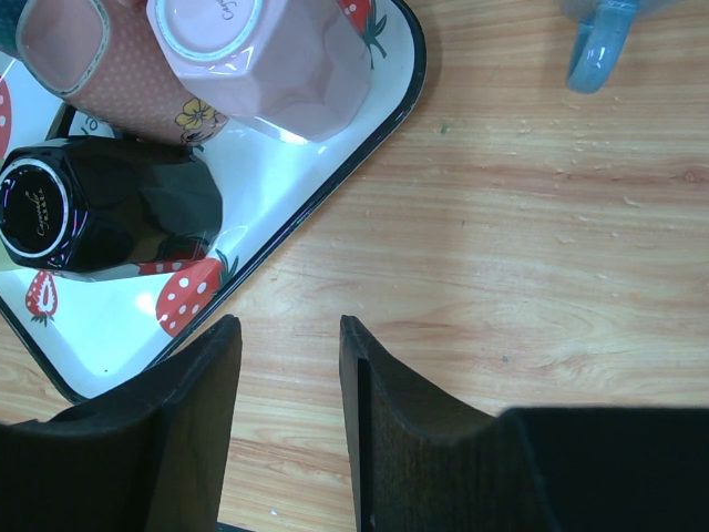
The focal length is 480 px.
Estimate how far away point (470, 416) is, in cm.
7.5
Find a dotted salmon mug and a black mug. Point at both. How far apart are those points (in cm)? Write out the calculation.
Dotted salmon mug: at (85, 39), depth ≈ 21.2 cm
Black mug: at (102, 198), depth ≈ 22.5 cm
Difference across the image ≈ 7.0 cm
Depth difference = 22.5 − 21.2 = 1.3 cm
Total distance = √(difference across the image² + depth difference²) = √(7.0² + 1.3²) = 7.1 cm
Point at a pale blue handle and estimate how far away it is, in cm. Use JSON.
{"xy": [604, 28], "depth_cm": 18.2}
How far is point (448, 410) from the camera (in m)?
0.07
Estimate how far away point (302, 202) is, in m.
0.29
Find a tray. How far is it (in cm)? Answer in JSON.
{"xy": [99, 329], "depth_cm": 35.9}
